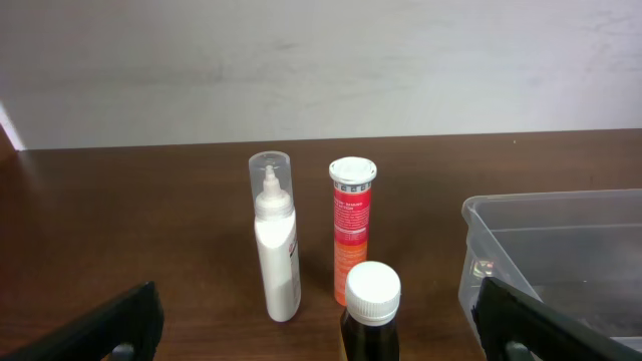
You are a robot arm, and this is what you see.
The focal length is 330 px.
Q1. A scanner reads this picture one horizontal line at a time, beginning with the bottom line. Which of the dark bottle seen at 373,284 or the white bottle seen at 275,221 does it reach first?
A1. the dark bottle

Q2. With pixel rows counted downward from the top edge, which has the larger row number, the white bottle seen at 275,221 or the dark bottle seen at 373,284?
A2. the dark bottle

